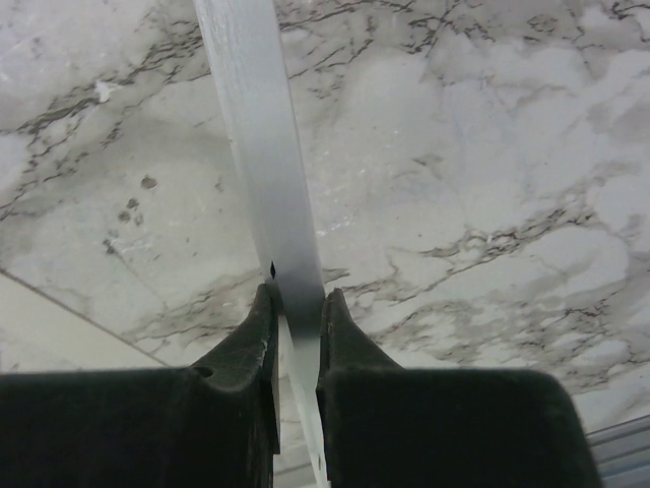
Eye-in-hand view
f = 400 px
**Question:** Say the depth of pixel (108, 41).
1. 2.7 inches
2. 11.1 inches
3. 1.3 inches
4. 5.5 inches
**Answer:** 4

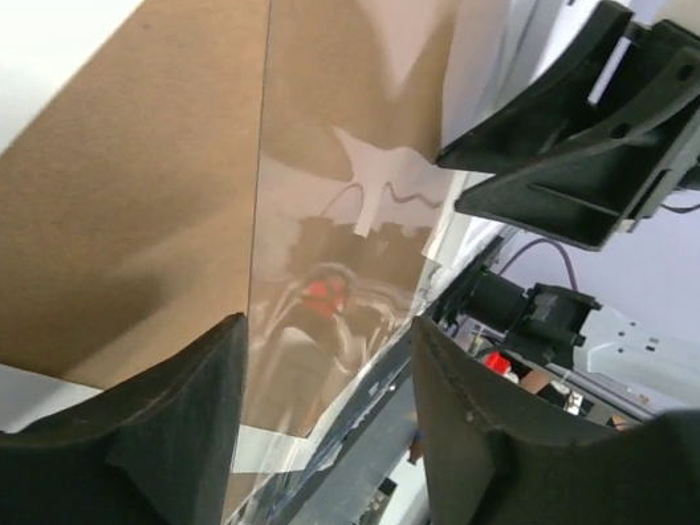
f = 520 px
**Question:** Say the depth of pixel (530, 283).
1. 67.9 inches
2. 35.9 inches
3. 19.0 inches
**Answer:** 2

